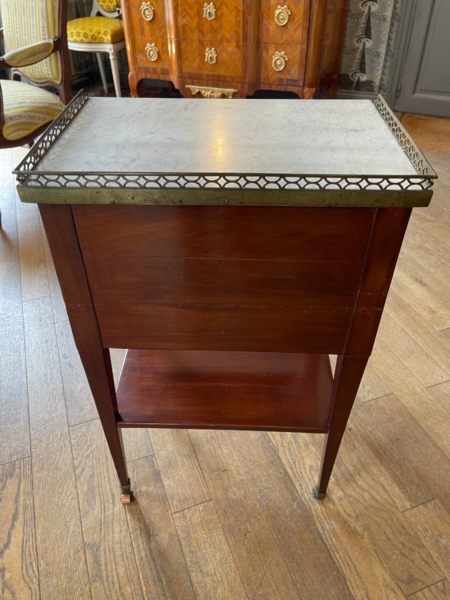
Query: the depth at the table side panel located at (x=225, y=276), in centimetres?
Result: 91.9 cm
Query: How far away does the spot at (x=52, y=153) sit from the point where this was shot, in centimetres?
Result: 89.9 cm
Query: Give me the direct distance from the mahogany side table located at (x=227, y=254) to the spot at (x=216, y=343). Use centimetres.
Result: 15.3 cm
